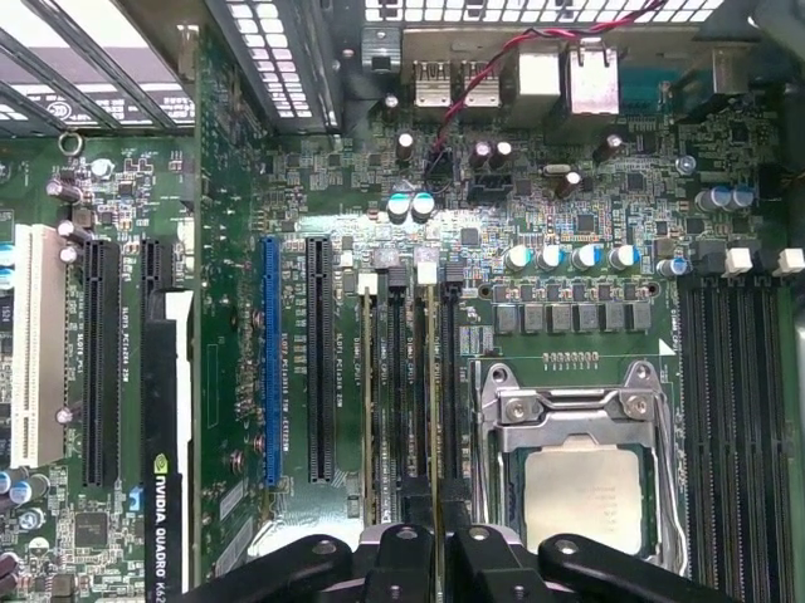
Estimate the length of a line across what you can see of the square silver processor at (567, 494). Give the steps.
True span ~ 4.3 cm
Edge pixels: (525, 494), (642, 494)
Apparent span = 642 - 525 = 117 px
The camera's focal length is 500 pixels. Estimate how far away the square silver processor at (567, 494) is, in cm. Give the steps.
Distance = focal length * true span / apparent span = 500 * 4.3 / 117 = 18.4 cm
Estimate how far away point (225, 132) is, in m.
0.138
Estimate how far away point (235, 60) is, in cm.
14.1
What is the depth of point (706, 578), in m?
0.186
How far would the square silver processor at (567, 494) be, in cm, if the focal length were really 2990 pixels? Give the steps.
Distance = focal length * true span / apparent span = 2990 * 4.3 / 117 = 109.9 cm
